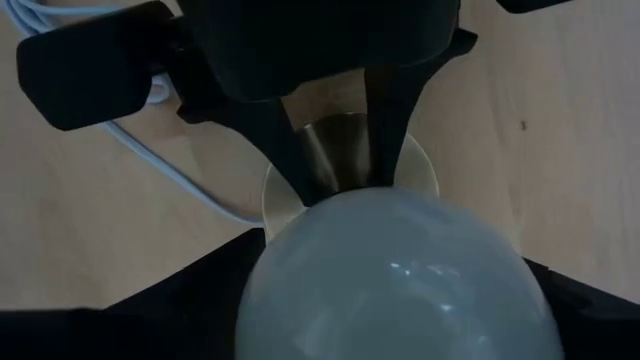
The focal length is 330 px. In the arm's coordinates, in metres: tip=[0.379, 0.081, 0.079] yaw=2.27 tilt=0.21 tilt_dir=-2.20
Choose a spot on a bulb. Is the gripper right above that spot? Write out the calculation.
Bulb: at (395, 275)
Going straight down, the gripper lands at: (353, 237)
Offset right in the image: about 0.006 m
Offset up in the image: about 0.007 m, after correcting for the viewing angle (in raw pixels, the point is below the landing spot)
Image right, in the arm's axes = (cos(yaw), sin(yaw)) = (cos(2.27), sin(2.27)) = (-0.644, 0.765)
Image up, in the arm's axes = (-sin(yaw), cos(yaw)) = (-0.765, -0.644)
Move = offset right * image right + offset up * image up = 0.006 * (-0.644, 0.765) + 0.007 * (-0.765, -0.644) = (-0.009, 0.000) m
Goal = tip + move = (0.379, 0.081) + (-0.009, 0.000) = (0.370, 0.081) m
Distance to move = sqrt((-0.009)^2 + 0.000^2) = 0.009 m
Lined up (within 0.02 m)? 0.009 < 0.02, so yes
